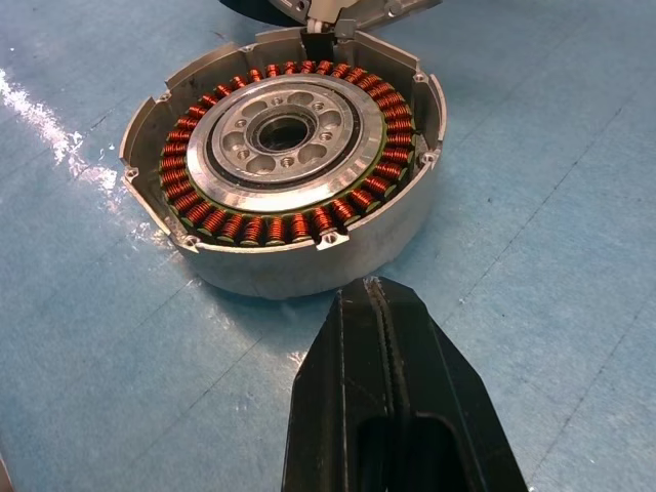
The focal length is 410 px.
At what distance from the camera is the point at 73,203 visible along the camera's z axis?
167 mm

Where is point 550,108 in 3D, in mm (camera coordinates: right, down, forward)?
(90, -55, 158)

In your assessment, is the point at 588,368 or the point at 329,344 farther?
the point at 588,368

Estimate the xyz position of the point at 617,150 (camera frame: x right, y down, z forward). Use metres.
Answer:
(0.106, -0.035, 0.144)

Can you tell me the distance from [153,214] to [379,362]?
0.244 feet

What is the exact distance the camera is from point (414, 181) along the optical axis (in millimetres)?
104

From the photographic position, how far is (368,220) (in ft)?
0.326

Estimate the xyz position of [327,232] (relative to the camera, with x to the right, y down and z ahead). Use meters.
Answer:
(0.001, -0.004, 0.109)

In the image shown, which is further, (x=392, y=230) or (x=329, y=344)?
(x=392, y=230)

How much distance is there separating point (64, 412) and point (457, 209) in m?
0.142

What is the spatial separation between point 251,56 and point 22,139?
0.128 meters

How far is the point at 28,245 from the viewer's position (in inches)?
6.24

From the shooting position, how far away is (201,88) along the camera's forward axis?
0.150m

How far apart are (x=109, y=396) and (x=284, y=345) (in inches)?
2.20

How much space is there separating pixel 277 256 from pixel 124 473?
0.248 feet

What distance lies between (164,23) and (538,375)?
255 mm

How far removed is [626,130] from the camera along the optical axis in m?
0.148

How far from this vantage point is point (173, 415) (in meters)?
0.117

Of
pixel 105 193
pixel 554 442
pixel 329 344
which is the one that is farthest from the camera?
pixel 105 193

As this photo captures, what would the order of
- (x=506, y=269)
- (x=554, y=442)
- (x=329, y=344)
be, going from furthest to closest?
(x=506, y=269) > (x=554, y=442) > (x=329, y=344)

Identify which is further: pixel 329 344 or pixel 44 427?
pixel 44 427

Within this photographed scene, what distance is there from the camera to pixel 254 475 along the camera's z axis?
0.350ft

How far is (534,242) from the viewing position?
130 mm
